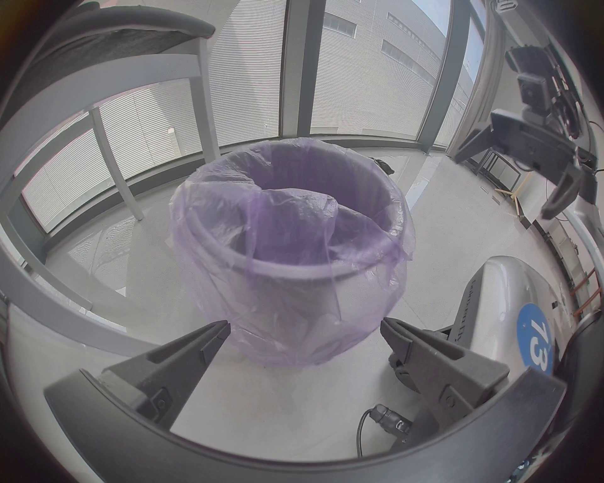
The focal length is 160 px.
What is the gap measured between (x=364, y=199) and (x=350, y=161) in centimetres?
5.3

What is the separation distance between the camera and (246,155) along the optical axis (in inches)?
6.97

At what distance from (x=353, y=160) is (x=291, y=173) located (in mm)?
84

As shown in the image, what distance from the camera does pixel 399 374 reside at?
0.642 feet

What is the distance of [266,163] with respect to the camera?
192 millimetres

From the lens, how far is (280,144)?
0.196 m

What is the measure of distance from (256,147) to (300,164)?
0.210ft

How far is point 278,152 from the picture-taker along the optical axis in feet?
0.649

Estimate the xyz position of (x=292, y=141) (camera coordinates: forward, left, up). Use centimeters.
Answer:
(20.4, 1.4, 14.0)

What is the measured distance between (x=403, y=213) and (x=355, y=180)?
0.084m

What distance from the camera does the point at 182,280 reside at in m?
0.284

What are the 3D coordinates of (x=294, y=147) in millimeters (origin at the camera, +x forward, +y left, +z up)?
(199, 11, 126)

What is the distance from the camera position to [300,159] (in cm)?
20.7

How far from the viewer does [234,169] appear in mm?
168

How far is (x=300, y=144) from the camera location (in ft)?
0.655

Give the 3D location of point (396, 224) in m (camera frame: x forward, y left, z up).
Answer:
(0.121, -0.076, 0.014)

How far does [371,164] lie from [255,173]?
13.9cm
